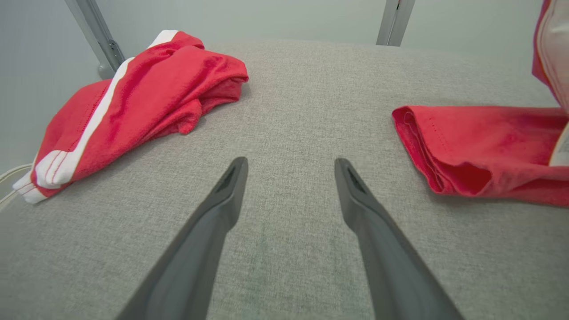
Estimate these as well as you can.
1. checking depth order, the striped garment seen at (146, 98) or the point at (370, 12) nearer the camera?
The striped garment seen at (146, 98).
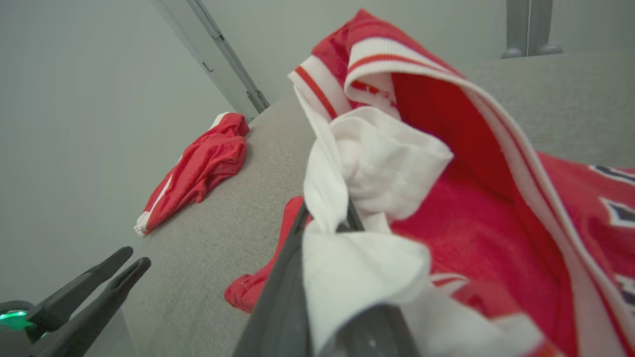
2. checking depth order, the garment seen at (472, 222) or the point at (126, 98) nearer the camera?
The garment seen at (472, 222).
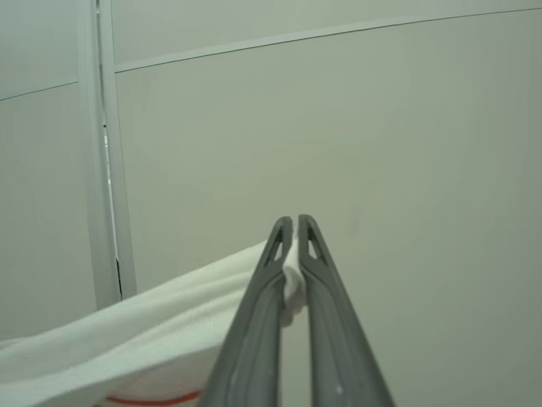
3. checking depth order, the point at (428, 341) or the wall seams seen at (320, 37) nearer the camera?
The point at (428, 341).
